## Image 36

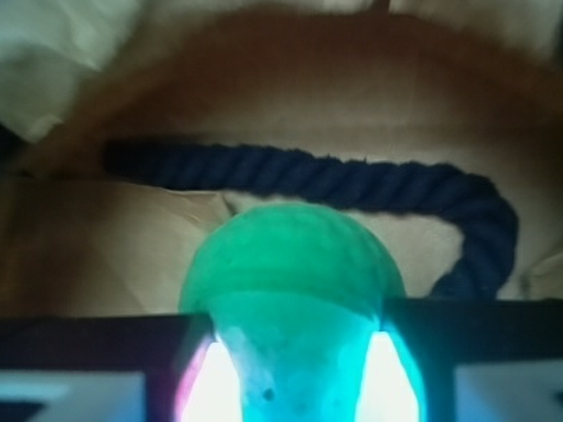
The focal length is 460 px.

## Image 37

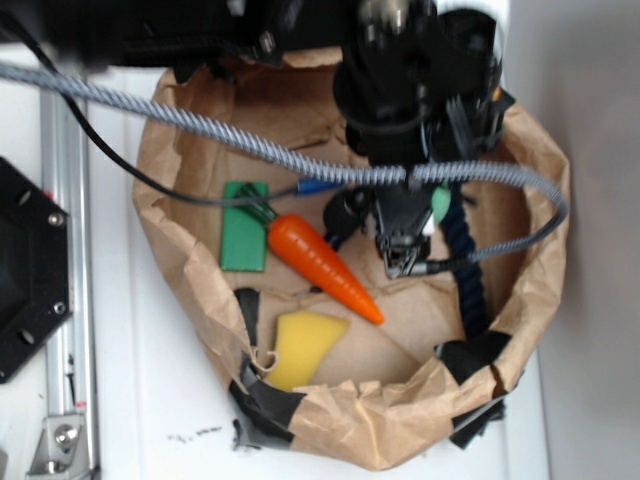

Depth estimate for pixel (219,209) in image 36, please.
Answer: 0.173 metres
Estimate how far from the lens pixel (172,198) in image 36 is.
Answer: 0.178 metres
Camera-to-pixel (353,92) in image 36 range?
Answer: 0.160 metres
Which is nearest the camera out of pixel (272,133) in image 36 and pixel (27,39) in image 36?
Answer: Pixel (27,39) in image 36
